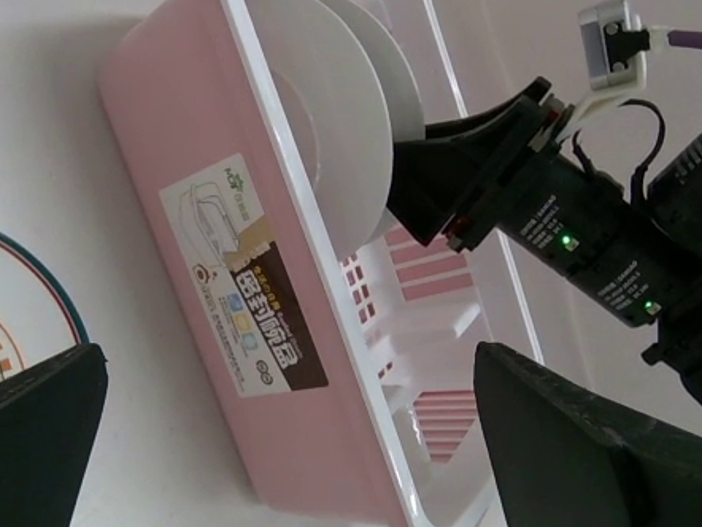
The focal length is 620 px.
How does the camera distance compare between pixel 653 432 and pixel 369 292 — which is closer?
pixel 653 432

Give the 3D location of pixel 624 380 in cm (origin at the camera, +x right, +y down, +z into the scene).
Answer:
(34.7, 14.9, 80.4)

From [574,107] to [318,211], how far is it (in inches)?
5.77

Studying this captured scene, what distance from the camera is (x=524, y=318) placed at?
60.6 centimetres

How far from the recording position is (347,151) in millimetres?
361

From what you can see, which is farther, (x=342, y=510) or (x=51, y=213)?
(x=342, y=510)

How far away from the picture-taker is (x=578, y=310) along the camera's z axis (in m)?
0.805

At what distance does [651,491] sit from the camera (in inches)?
2.93

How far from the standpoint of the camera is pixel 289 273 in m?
0.359

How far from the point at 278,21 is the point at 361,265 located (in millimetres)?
308

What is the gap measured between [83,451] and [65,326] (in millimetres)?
249

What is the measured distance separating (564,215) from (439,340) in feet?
0.849

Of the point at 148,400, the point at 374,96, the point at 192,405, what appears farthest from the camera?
the point at 192,405

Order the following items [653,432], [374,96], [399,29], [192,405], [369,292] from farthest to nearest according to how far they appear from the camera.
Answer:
[369,292] → [399,29] → [192,405] → [374,96] → [653,432]

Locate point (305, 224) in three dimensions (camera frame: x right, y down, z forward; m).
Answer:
(-0.024, -0.021, 0.332)

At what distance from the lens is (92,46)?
1.391 ft

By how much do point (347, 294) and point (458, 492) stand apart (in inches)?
7.50

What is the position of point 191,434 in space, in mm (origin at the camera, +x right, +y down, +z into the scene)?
(-111, 119, 421)

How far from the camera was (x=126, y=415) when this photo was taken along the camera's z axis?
379mm

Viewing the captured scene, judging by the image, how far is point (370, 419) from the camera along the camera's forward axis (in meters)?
0.351

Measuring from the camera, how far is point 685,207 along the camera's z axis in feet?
1.062

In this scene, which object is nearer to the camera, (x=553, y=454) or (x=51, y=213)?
(x=553, y=454)

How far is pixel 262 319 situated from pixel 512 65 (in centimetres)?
52.9
